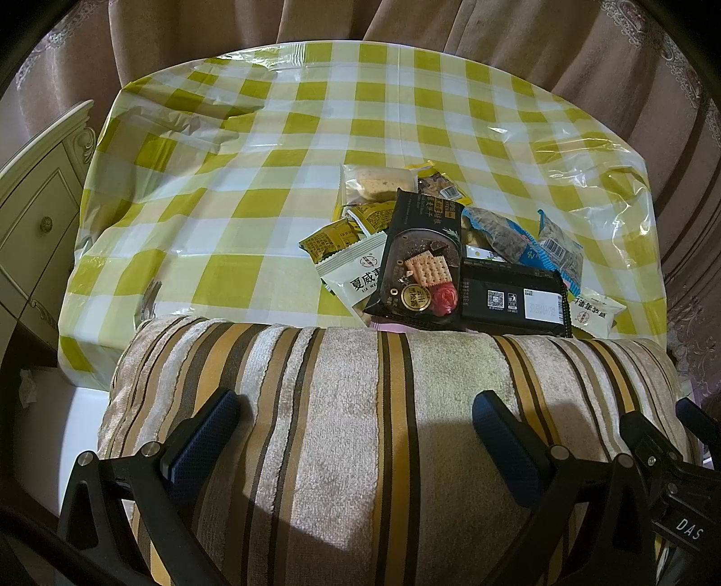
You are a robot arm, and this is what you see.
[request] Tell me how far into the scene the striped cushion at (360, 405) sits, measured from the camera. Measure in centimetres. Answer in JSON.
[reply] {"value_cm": 10.5}
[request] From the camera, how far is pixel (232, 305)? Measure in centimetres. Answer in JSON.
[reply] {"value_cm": 21.4}
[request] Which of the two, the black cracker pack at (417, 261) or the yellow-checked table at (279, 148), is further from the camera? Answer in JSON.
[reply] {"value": "yellow-checked table"}
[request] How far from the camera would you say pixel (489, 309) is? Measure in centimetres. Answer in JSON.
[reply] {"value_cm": 18.6}
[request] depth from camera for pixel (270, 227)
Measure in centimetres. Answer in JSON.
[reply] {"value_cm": 26.2}
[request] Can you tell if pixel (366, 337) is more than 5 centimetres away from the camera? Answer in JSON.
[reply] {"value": true}
